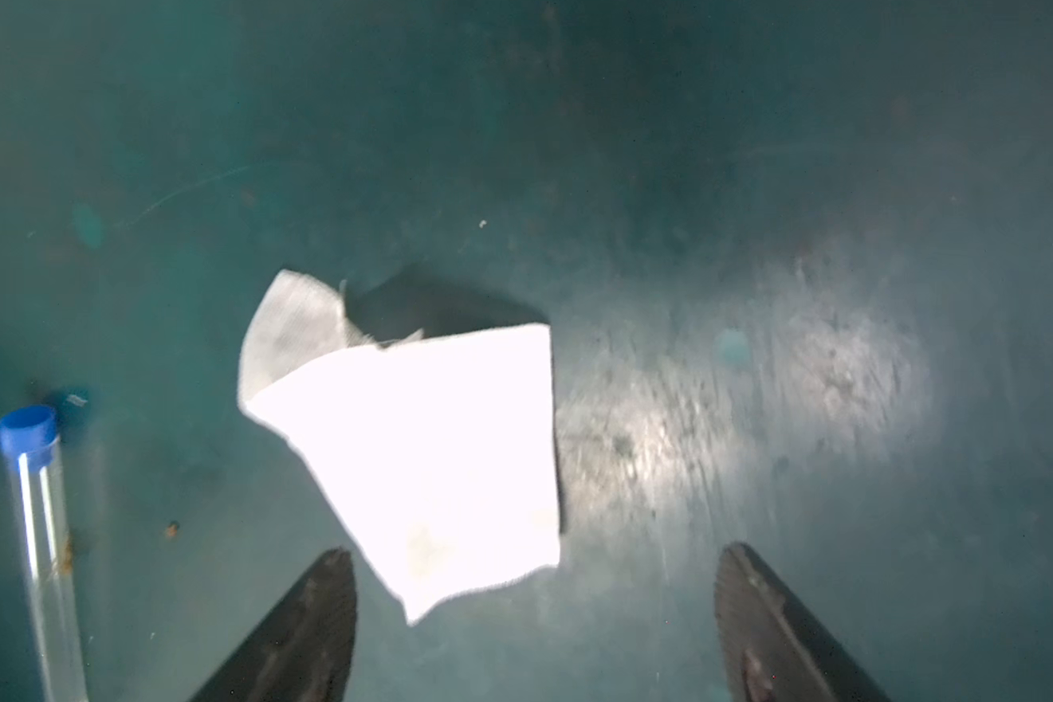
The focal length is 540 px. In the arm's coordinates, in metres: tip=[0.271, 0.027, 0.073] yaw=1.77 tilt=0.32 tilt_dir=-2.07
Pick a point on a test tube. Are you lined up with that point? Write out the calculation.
Test tube: at (27, 429)
Spot straight below the gripper: (583, 402)
Offset right in the image: about -0.207 m
Offset up in the image: about -0.032 m
Image right, in the arm's axes = (cos(yaw), sin(yaw)) = (cos(1.77), sin(1.77)) = (-0.198, 0.980)
Image up, in the arm's axes = (-sin(yaw), cos(yaw)) = (-0.980, -0.198)
Move = offset right * image right + offset up * image up = -0.207 * (-0.198, 0.980) + (-0.032) * (-0.980, -0.198) = (0.072, -0.197) m
Goal = tip + move = (0.271, 0.027) + (0.072, -0.197) = (0.343, -0.170) m
Distance to move = sqrt(0.072^2 + (-0.197)^2) = 0.210 m
Lined up (within 0.02 m)? 0.210 >= 0.02, so no
